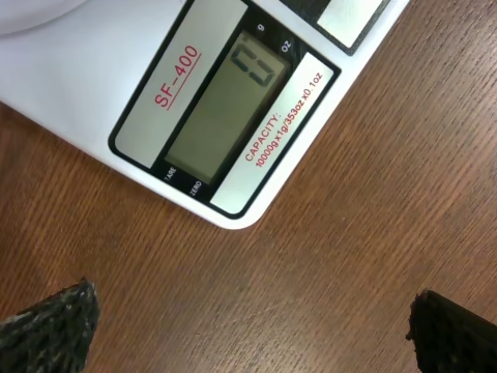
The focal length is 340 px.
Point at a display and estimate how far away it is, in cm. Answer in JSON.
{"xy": [250, 76], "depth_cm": 11.7}
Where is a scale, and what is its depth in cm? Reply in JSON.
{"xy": [189, 88], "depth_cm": 11.5}
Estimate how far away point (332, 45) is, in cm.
11.7
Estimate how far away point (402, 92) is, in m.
0.14
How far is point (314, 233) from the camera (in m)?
0.15
